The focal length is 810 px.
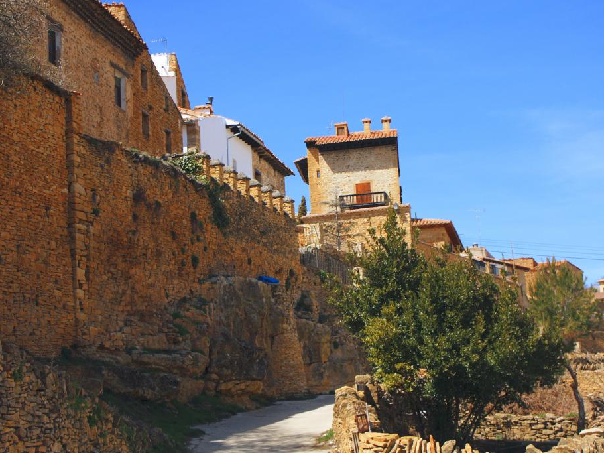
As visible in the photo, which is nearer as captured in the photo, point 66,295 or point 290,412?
point 66,295

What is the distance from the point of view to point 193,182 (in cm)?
2616

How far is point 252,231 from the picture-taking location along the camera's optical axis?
30262mm

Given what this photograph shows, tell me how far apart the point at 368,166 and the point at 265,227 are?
21721mm

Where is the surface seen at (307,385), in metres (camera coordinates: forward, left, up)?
(30.52, -0.20, -5.96)

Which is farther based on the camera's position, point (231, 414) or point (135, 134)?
point (135, 134)

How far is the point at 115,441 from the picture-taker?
15469 mm

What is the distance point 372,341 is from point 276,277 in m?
12.4

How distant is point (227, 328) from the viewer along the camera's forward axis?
25120 mm

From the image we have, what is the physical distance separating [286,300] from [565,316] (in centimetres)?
2495

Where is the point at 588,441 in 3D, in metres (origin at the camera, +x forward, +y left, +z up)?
(18.53, -6.53, -4.90)

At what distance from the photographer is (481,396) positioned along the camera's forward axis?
1982 centimetres

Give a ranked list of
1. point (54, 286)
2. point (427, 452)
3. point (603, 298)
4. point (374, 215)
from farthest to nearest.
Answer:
point (603, 298)
point (374, 215)
point (54, 286)
point (427, 452)

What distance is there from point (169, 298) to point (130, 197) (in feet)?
10.6

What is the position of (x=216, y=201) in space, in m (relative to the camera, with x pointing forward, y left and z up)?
(27.51, 2.90, 0.83)

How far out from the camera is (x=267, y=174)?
159ft

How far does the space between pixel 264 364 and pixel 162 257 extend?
16.3 feet

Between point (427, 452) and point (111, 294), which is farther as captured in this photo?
point (111, 294)

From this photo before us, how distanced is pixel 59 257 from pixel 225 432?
5854mm

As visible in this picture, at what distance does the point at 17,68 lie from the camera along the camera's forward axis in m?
18.2

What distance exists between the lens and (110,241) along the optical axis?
2111 cm

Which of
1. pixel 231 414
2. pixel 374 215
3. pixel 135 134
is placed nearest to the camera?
pixel 231 414

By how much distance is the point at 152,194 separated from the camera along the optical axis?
77.3 ft
